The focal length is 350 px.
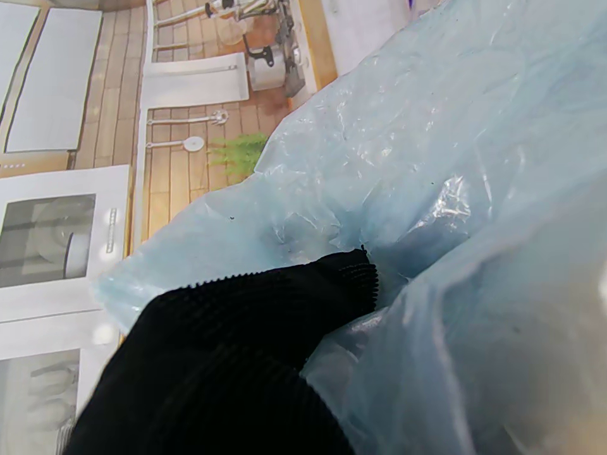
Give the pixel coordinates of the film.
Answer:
(459, 189)

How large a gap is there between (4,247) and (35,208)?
0.206ft

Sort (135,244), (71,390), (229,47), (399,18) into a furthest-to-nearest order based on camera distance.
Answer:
(229,47)
(399,18)
(135,244)
(71,390)

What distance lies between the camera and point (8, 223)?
0.48 metres

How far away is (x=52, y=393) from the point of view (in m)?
0.39

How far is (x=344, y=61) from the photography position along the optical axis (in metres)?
0.60

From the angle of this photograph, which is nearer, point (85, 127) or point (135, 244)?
point (135, 244)

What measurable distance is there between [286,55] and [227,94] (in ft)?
0.42

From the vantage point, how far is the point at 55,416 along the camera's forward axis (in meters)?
0.38

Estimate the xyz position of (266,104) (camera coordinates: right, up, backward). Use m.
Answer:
(-0.061, 0.205, -0.588)

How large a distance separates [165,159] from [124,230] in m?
0.13

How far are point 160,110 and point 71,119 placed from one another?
140mm

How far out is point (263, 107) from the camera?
0.58 metres

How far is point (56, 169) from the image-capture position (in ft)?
1.73

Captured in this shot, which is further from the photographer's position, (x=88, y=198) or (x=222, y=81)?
(x=222, y=81)

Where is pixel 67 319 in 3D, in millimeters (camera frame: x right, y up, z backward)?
(-284, -111, -422)

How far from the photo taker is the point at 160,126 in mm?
569

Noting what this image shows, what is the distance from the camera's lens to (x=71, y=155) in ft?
1.77
